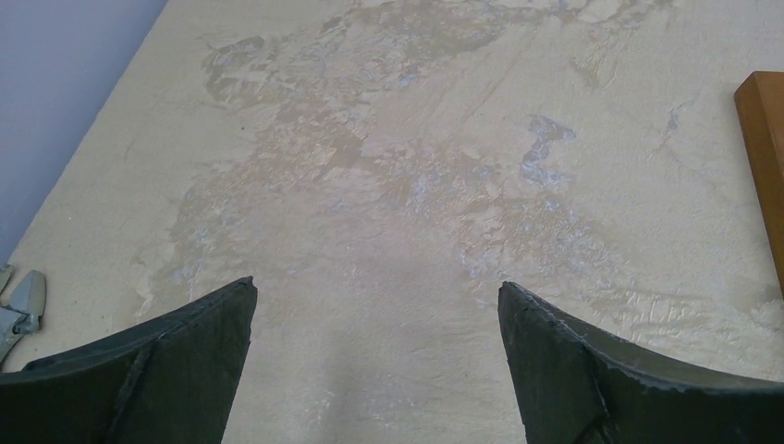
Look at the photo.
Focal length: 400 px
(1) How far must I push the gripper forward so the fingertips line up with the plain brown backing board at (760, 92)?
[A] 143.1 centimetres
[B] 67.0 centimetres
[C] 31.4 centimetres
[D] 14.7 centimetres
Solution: [D]
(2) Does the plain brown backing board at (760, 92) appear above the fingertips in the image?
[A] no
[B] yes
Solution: [B]
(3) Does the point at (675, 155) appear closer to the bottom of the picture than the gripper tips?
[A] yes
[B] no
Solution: [B]
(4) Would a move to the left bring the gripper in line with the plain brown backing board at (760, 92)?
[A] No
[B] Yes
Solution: [A]
